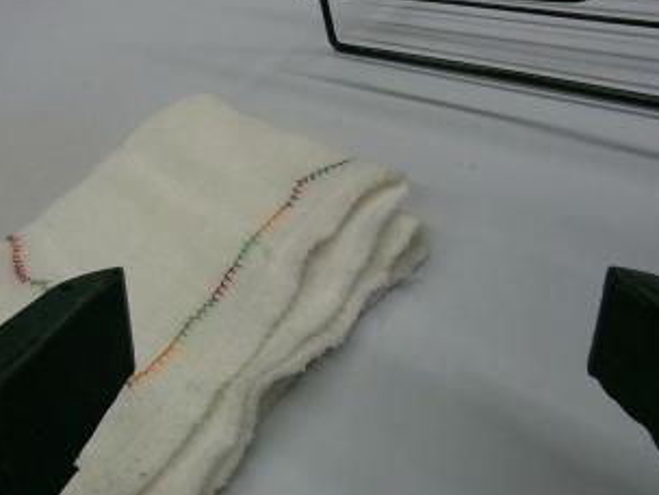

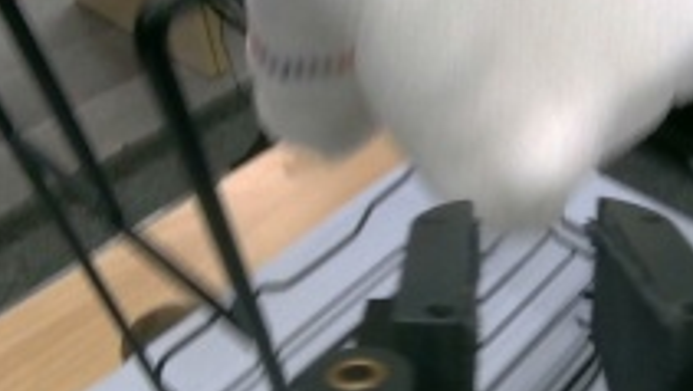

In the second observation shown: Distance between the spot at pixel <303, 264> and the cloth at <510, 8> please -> 31.8cm.
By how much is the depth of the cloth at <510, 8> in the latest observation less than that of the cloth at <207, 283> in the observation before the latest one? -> 5.5cm.
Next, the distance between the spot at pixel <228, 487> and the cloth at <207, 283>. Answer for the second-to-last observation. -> 7.0cm.
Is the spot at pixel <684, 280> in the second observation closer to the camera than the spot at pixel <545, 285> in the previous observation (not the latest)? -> Yes.
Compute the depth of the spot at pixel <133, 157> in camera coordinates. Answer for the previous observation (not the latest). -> 20.8cm.
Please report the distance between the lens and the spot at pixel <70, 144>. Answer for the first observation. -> 25.1cm.
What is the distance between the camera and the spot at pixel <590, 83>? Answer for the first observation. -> 20.2cm.
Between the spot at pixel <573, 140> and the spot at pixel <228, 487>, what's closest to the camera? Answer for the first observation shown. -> The spot at pixel <228, 487>.
